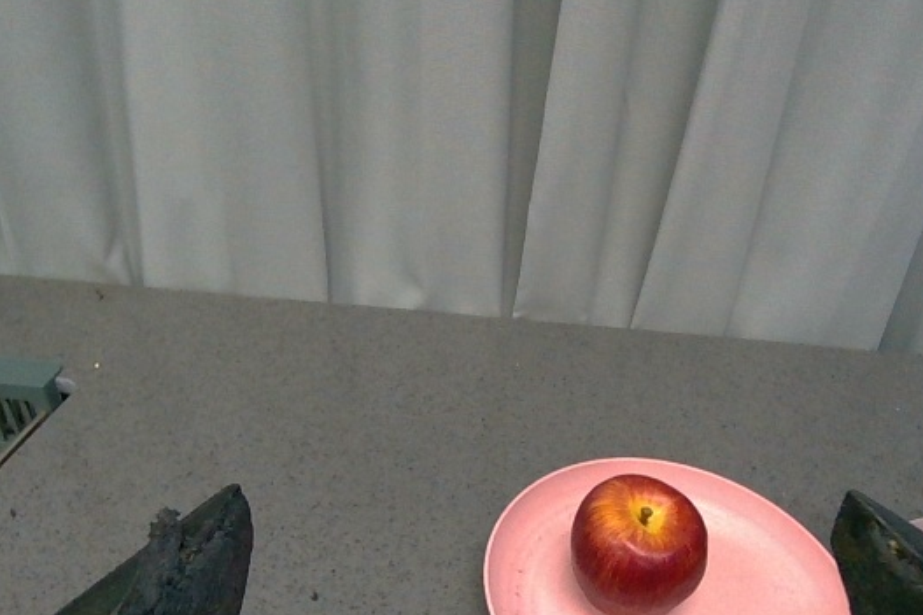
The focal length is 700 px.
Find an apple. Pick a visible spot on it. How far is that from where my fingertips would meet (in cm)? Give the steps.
Where the fingertips would meet: pixel (542, 511), depth ≈ 10.2 cm
Apple: pixel (638, 531), depth ≈ 39.4 cm
Ahead = object depth − fingertip depth = 39.4 − 10.2 = 29.2 cm
Right of the fingertips ≈ 8.4 cm
Down from the fingertips ≈ 6.5 cm
Distance = √(ahead² + right² + down²) = √(29.2² + 8.4² + 6.5²) = 31.1 cm
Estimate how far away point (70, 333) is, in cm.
68.5
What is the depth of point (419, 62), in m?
0.63
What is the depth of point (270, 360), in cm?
66.2
